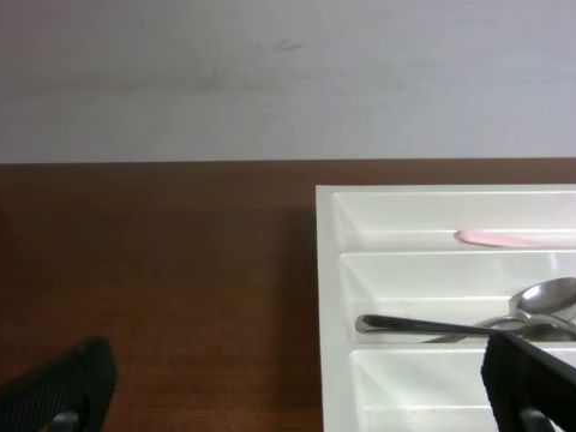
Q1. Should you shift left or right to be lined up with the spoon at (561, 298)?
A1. right

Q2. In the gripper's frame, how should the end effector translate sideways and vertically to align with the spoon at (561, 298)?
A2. right: 224 millimetres, down: 138 millimetres

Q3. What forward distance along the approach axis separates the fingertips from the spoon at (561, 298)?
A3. 200 millimetres

